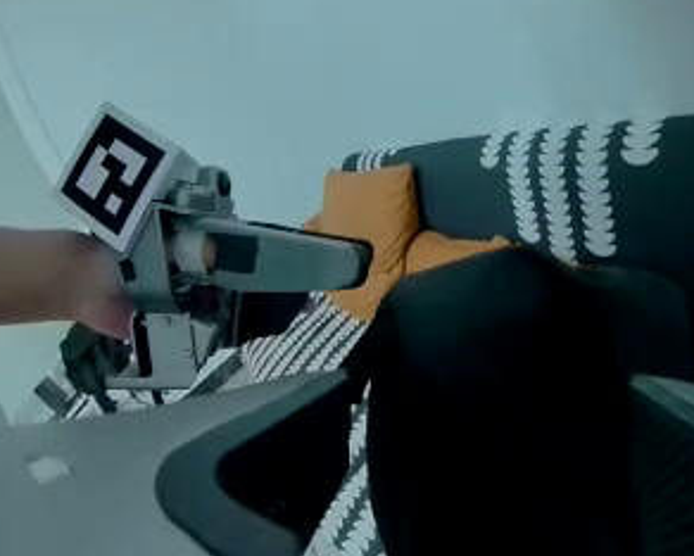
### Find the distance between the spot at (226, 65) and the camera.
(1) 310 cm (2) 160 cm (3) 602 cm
2

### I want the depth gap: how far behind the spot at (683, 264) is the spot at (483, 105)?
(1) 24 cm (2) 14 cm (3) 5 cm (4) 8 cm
1

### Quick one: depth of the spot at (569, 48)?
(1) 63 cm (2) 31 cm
2

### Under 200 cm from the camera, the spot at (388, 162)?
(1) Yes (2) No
1

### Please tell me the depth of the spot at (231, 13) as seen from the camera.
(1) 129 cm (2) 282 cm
1

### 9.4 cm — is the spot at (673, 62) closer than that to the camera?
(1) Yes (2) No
2

